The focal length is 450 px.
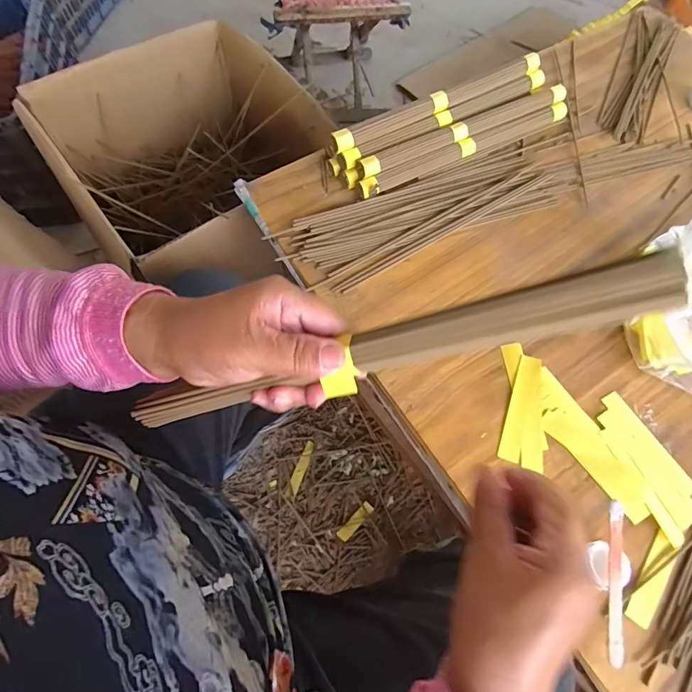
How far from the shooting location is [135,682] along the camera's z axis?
0.642 feet

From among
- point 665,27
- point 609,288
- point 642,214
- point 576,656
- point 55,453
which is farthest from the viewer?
point 665,27

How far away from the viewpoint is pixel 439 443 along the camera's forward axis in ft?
1.419

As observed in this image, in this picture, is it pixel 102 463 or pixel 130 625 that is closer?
pixel 130 625

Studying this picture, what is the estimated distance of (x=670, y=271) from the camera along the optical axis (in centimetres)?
17.5

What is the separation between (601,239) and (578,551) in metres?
0.438

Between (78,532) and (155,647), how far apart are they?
66 millimetres

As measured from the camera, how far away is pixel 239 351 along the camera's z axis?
23.0cm

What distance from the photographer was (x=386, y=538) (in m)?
0.787

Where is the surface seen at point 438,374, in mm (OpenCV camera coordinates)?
(96, 30, 463)

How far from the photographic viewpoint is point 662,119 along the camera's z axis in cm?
62.0

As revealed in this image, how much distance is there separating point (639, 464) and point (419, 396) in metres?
0.217

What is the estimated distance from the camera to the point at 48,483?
0.233 meters

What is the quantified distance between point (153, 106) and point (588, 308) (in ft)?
2.842

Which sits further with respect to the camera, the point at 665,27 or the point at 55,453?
the point at 665,27

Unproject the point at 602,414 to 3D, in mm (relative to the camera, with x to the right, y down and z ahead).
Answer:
(258, 70, 444)

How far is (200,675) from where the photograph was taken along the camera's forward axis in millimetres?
231

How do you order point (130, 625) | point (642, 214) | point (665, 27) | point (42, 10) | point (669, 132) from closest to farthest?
point (130, 625) → point (642, 214) → point (669, 132) → point (665, 27) → point (42, 10)

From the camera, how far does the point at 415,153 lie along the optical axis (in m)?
0.553

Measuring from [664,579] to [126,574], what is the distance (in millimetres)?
426

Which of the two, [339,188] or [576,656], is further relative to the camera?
[339,188]

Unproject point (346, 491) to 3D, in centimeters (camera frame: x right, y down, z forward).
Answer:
(0.1, 26.7, 82.1)

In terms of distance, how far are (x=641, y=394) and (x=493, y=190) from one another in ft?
0.945
